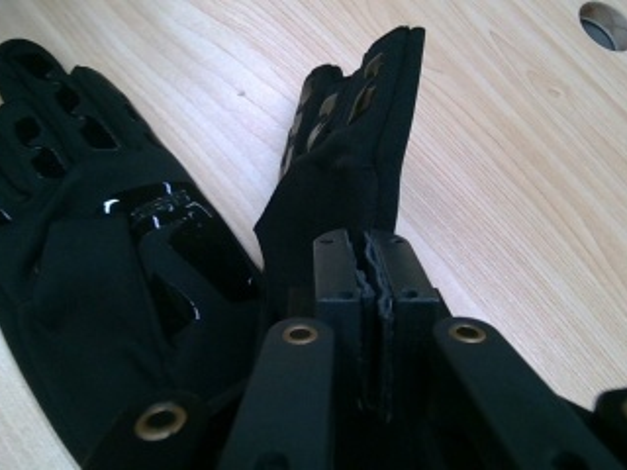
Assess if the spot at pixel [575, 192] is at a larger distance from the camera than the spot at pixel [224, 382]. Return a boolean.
true

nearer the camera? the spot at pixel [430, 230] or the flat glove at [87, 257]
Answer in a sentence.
The flat glove at [87, 257] sits closer.

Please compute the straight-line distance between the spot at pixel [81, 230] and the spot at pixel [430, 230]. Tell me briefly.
Looks like 17.2 cm.

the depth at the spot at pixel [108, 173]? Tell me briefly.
About 19.2 cm from the camera.

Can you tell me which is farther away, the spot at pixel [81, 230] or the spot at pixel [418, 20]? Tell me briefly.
Farther: the spot at pixel [418, 20]

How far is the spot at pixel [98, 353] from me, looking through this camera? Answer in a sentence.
The depth is 17.0 cm.

